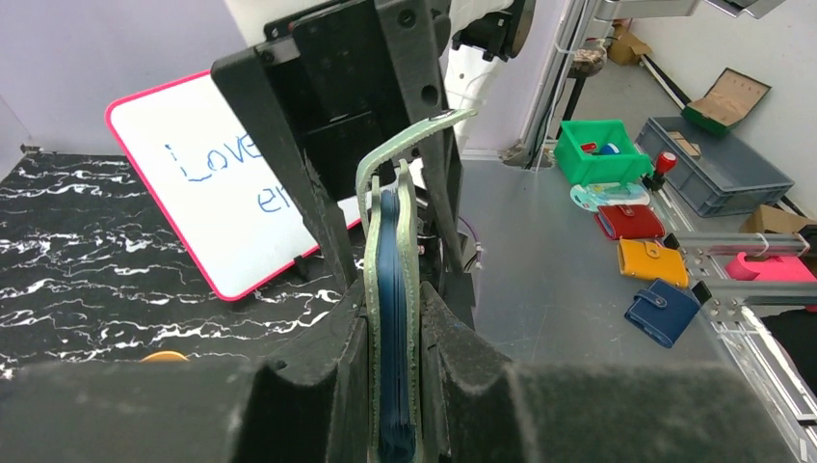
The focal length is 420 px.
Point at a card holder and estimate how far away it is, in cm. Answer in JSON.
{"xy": [650, 262], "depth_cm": 71.3}
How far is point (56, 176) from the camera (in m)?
0.774
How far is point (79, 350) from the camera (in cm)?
55.1
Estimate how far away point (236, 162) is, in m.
0.597
